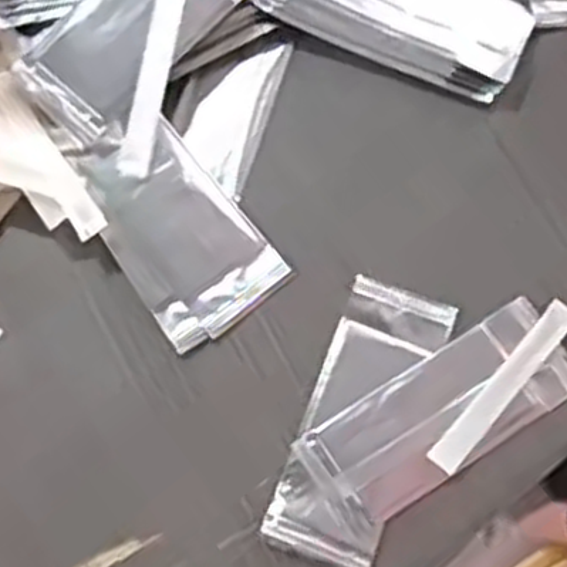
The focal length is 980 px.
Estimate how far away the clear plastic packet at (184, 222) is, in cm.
45.2
